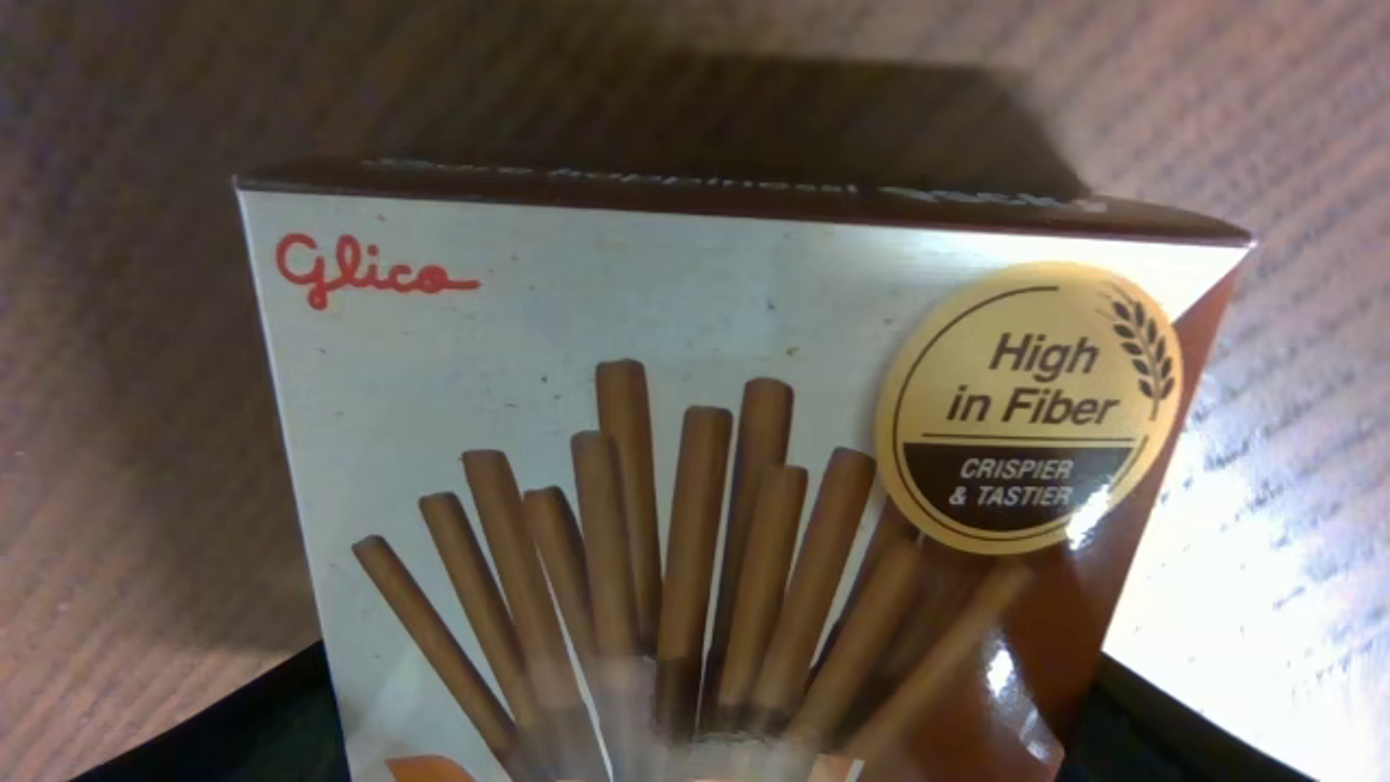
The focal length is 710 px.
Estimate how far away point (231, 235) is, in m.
0.077
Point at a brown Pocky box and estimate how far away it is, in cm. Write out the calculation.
Position in the image: (730, 431)
Edge pixels: (291, 465), (1150, 507)
Size in the image = √((1150 − 291)² + (507 − 465)²) = 860 px
Actual size ≈ 7.8 cm
Depth = focal length × actual size / size in the image = 710 × 7.8 / 860 = 6.4 cm
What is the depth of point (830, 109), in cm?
7.2
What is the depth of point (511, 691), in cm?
7.0
